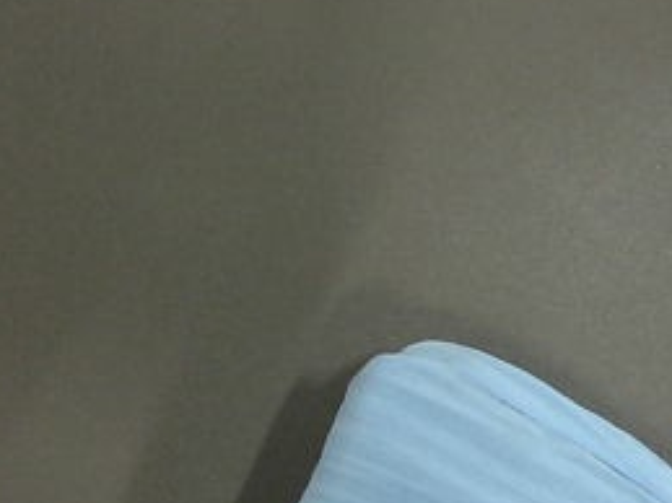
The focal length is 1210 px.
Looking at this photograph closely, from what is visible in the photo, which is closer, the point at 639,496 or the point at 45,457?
the point at 45,457

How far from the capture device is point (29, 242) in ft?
0.699

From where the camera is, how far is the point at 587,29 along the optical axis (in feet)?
0.824

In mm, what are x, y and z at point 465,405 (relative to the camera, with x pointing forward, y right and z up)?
(227, 24, -29)

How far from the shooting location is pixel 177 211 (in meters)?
0.221

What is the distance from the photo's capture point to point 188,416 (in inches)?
8.57

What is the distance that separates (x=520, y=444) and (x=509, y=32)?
3.29 inches

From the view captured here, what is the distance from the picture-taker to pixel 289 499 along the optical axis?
222 mm

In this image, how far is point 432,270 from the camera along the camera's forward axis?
0.234m

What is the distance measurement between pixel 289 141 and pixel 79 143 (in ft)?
0.126

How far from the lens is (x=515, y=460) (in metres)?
0.228

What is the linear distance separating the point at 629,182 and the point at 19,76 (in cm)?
12.3

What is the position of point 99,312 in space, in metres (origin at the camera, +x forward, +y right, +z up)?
(0.215, -0.041, -0.010)

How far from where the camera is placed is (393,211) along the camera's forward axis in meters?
0.233

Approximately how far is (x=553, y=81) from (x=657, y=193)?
0.033 meters

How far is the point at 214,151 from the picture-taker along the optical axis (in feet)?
0.736

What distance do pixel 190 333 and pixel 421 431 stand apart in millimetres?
46

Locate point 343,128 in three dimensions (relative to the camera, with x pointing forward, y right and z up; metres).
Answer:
(0.232, 0.002, 0.024)

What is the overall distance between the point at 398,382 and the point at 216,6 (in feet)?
0.256
